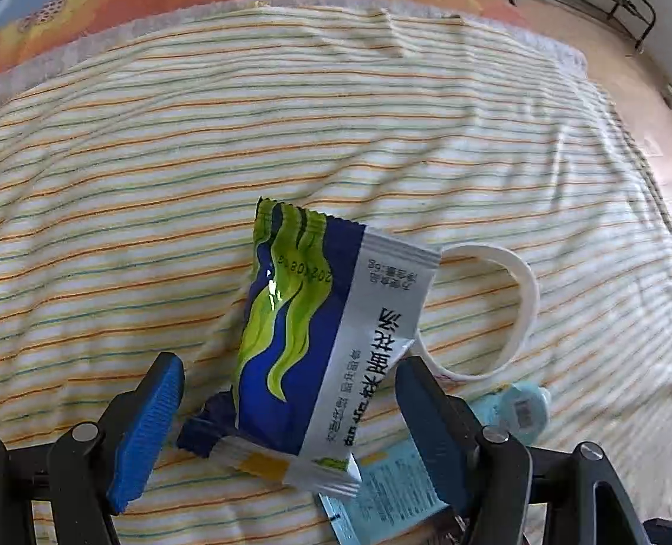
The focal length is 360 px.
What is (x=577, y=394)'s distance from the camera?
157 millimetres

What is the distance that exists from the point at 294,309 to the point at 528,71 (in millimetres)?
297

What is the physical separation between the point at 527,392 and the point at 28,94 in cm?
30.4

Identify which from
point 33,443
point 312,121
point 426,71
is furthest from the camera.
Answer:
point 426,71

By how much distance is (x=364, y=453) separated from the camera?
12.6 cm

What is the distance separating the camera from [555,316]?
16.8 centimetres

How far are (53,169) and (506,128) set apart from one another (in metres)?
0.264

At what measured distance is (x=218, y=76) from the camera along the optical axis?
16.8 centimetres

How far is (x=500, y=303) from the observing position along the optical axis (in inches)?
6.34

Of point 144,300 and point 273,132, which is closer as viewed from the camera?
point 144,300

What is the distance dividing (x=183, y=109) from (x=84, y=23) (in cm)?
18.0

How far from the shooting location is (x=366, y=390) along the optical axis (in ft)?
0.363

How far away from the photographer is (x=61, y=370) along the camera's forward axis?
0.108m

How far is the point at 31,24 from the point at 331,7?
0.280 metres

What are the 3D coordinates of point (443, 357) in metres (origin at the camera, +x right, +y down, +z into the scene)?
(0.045, 0.035, 0.146)

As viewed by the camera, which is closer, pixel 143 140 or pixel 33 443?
pixel 33 443

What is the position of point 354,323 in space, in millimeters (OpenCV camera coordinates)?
(6, 16, 115)

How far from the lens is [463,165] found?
185 millimetres

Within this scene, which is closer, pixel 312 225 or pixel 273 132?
pixel 312 225

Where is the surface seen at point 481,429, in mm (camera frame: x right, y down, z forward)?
(36, 38, 78)

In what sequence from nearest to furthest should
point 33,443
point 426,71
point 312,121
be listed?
point 33,443 < point 312,121 < point 426,71

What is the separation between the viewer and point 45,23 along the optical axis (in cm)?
18.7

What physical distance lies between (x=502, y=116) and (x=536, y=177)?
49 mm
